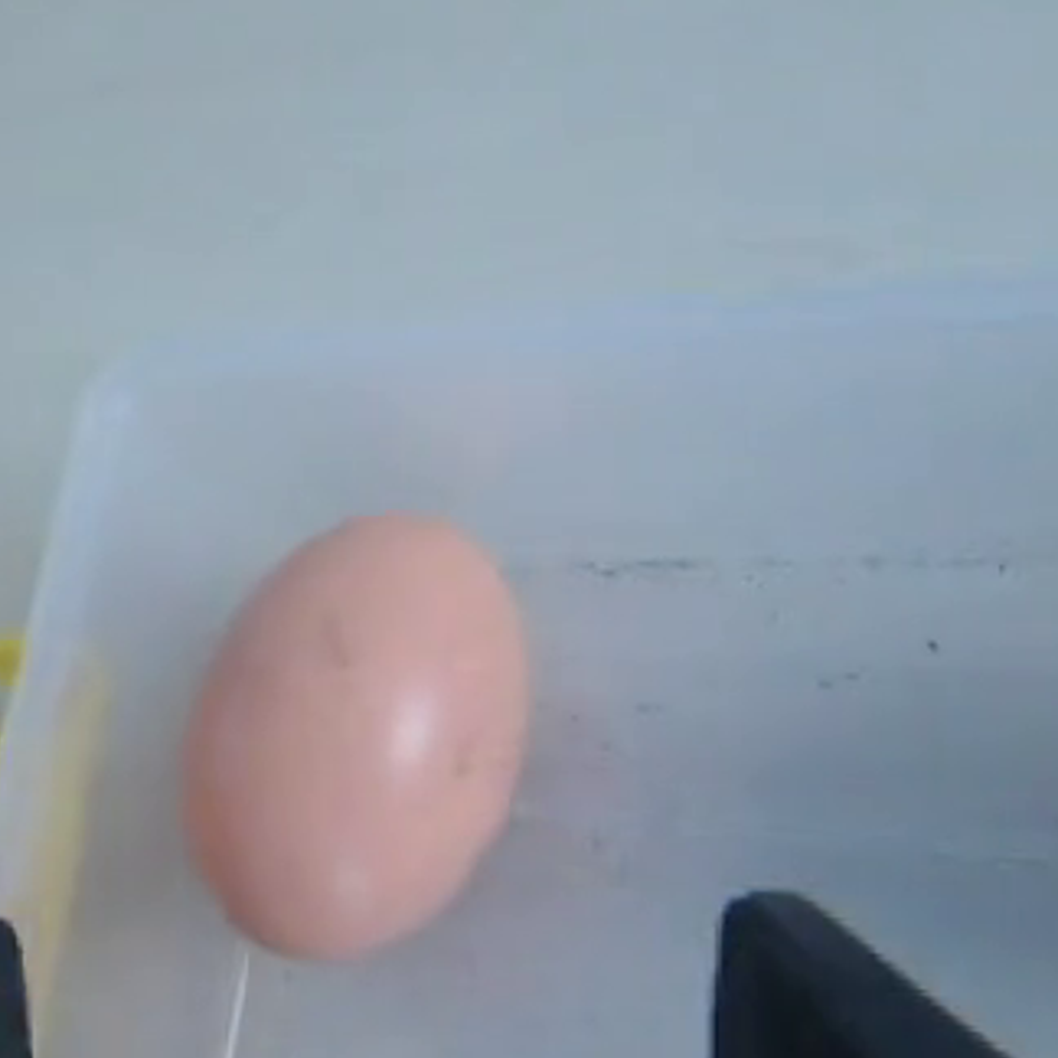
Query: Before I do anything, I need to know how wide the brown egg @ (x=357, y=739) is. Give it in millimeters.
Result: 41 mm
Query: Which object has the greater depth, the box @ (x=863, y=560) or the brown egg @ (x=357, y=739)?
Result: The box
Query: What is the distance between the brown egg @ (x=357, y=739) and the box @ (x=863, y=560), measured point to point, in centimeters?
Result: 7.6 cm
